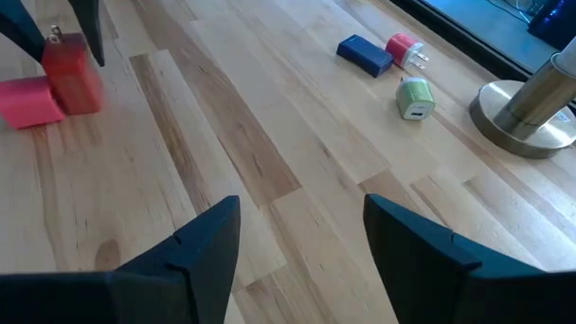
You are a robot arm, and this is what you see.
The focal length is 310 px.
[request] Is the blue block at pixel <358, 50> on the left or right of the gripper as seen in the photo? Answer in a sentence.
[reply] The blue block at pixel <358, 50> lies to the gripper's right.
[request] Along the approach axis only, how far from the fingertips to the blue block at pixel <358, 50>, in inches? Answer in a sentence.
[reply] Moving straight along its axis, the tool tip reaches the level of the blue block at pixel <358, 50> after 11.5 in.
